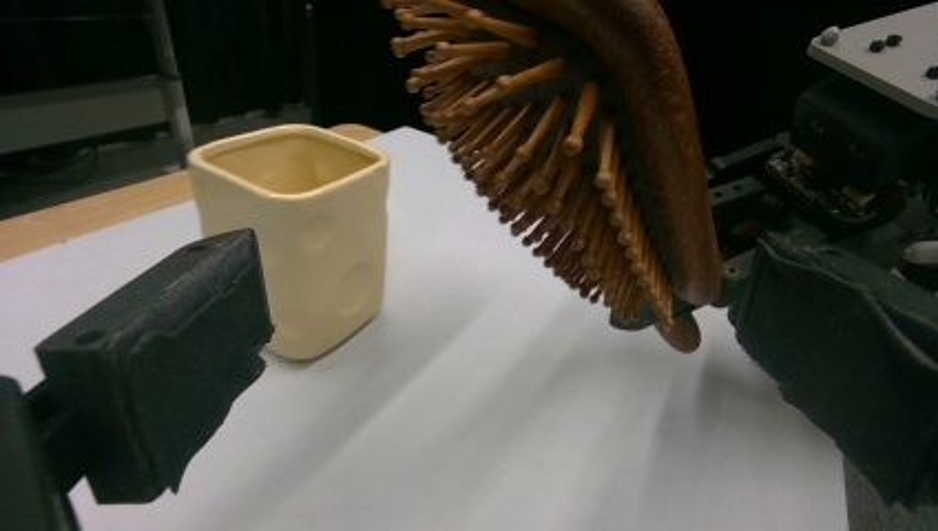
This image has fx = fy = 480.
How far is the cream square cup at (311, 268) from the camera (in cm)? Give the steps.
True size ≈ 13.5 cm
Edge pixels: (279, 127), (330, 350)
Size in pixels = √((330 − 279)² + (350 − 127)²) = 229 px
Depth = focal length × true size / size in pixels = 480 × 13.5 / 229 = 28.3 cm
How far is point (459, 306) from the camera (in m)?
0.344
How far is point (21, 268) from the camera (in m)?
0.322
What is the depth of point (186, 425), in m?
0.069
